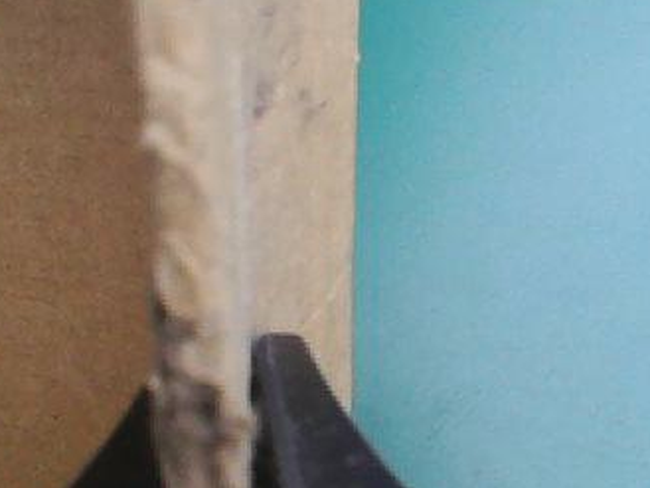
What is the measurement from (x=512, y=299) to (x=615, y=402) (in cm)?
5.8

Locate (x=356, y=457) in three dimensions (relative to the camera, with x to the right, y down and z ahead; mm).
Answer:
(3, 19, 93)

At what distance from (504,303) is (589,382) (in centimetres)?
4.7

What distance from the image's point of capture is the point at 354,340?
45.2 centimetres

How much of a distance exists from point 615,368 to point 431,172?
4.61 inches

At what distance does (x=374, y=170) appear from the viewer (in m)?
0.478

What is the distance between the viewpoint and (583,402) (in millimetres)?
435

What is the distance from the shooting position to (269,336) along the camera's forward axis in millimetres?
119

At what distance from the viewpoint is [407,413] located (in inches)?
17.29

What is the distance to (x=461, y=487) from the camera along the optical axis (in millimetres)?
428

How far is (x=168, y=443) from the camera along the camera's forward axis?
9.2 centimetres

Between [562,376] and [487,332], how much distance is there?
0.035 meters

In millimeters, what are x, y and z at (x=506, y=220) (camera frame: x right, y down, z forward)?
(83, -12, 463)

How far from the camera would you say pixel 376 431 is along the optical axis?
43.8cm

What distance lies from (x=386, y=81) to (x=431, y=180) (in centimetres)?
5.9

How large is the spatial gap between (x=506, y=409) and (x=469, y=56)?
17.4 cm

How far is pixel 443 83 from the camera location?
49.0 centimetres

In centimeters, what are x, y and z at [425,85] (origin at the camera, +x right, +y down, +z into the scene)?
(5.0, -7.9, 49.1)
